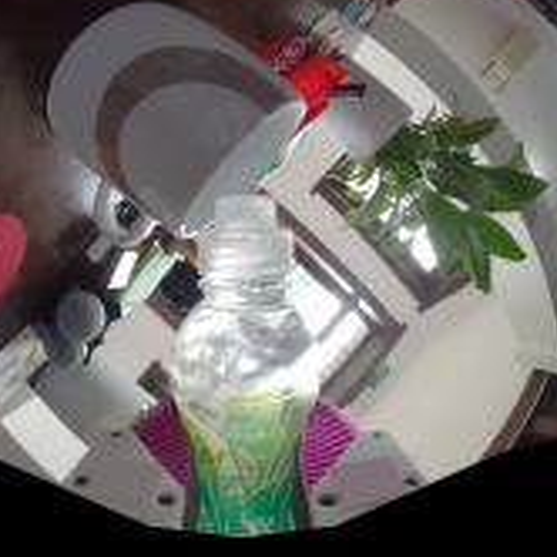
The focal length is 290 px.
What distance is the spot at pixel (327, 189) from the camera at?
(1) 1.9 metres (2) 3.5 metres
(2) 3.5 metres
Okay, the spot at pixel (340, 192) versus the spot at pixel (478, 384): which one's closer to the camera?
(1) the spot at pixel (340, 192) (2) the spot at pixel (478, 384)
(2) the spot at pixel (478, 384)
Estimate the camera's range to the spot at pixel (317, 209).
(1) 3.6 metres (2) 5.5 metres
(1) 3.6 metres
how far apart the spot at pixel (390, 286) and the spot at pixel (317, 209)
(1) 1.4 metres (2) 0.9 metres
(1) 1.4 metres
how far away is the spot at pixel (390, 286) from the camera in this shot
(1) 8.1 metres (2) 3.7 metres
(2) 3.7 metres
What's the distance between the spot at pixel (340, 377) and the spot at pixel (340, 192)?
(1) 2.5 metres (2) 4.7 metres (3) 1.3 metres (4) 0.7 metres
(1) 2.5 metres
Give me the range from the camera to the spot at pixel (343, 256).
(1) 3.7 metres (2) 7.8 metres
(1) 3.7 metres
What's the straight distance from the spot at pixel (478, 384) over to the spot at pixel (343, 256)?
(1) 1.3 metres (2) 2.3 metres (3) 7.4 metres (4) 4.1 metres
(2) 2.3 metres
